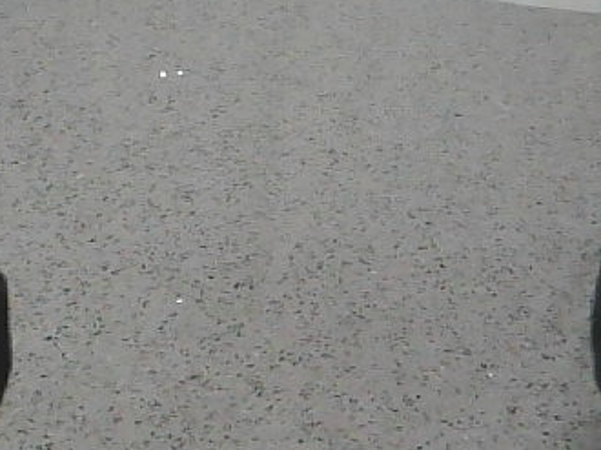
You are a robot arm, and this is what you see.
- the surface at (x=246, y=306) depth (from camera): 17.2 inches
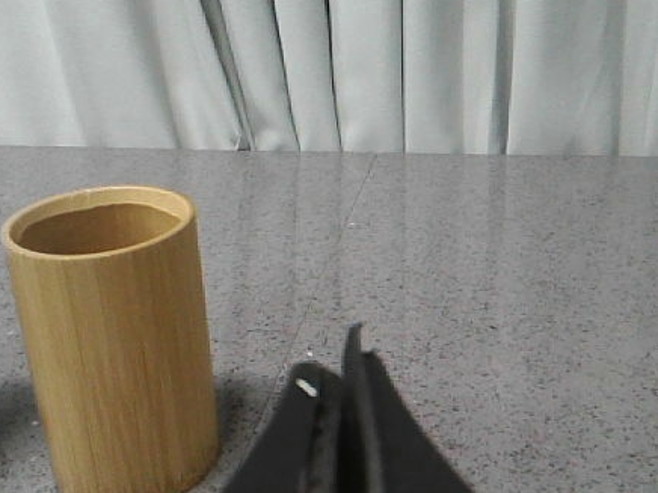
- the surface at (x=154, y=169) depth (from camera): 31.3 inches
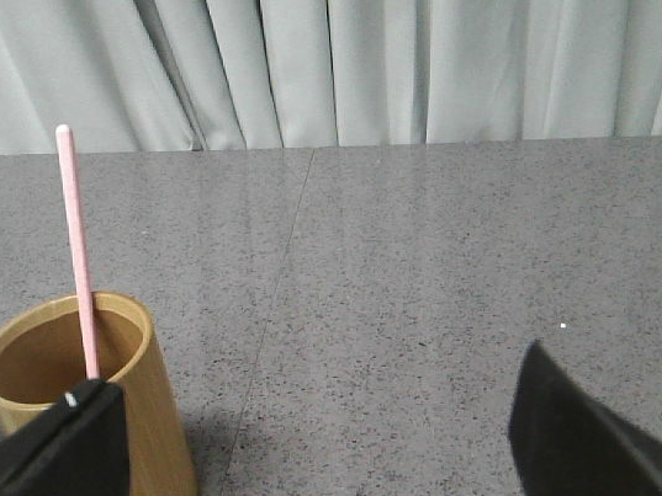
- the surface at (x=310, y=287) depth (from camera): 20.8 inches
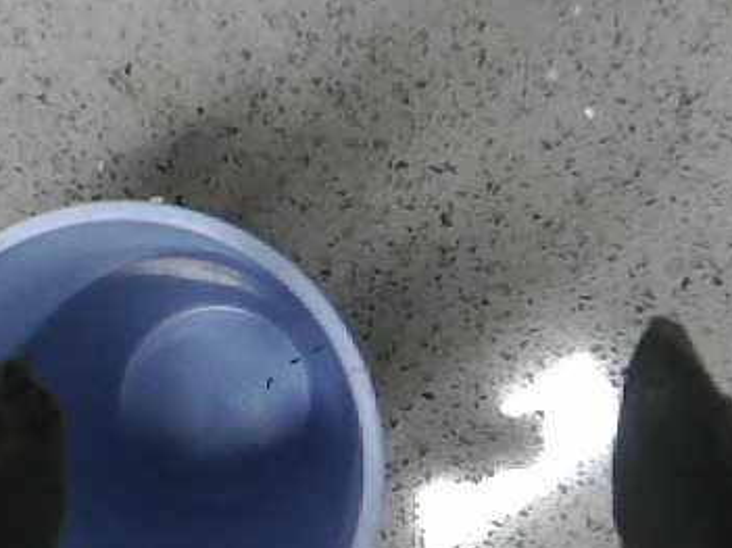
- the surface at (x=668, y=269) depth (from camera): 10.1 inches
